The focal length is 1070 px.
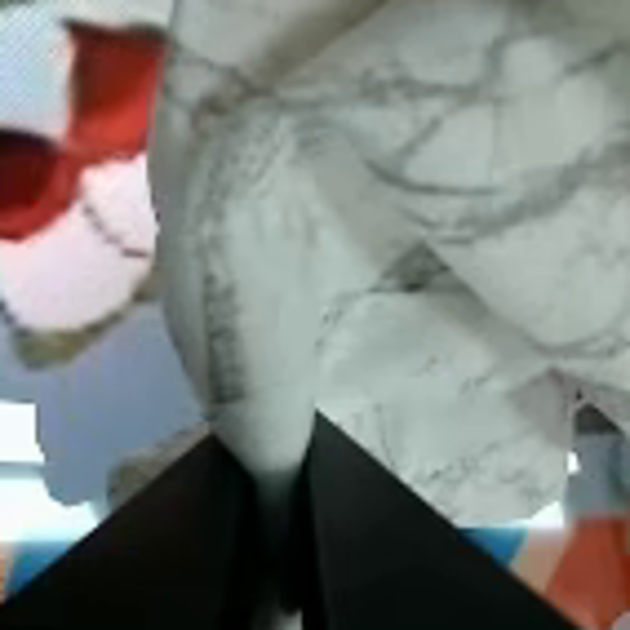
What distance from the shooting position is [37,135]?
0.173 m

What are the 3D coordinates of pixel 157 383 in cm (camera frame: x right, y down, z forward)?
(-3.1, 1.3, 20.7)

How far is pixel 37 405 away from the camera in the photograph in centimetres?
19.9

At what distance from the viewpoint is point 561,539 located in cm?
29.7

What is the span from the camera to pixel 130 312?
7.76 inches

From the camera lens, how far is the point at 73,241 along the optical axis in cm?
18.6

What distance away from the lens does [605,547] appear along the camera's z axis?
0.308 metres

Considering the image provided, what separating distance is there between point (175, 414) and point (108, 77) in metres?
0.071

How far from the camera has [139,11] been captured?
0.560 feet

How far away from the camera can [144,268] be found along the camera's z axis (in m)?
0.194

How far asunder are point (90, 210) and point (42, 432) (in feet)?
0.154

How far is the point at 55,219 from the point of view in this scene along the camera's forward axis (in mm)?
182

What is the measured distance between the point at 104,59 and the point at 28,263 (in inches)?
1.51

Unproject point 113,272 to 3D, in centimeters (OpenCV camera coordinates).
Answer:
(-3.7, -0.8, 19.2)

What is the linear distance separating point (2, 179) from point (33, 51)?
2.2 cm

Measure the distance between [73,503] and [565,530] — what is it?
144 mm

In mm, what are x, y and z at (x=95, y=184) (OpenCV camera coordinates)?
(-38, -23, 182)
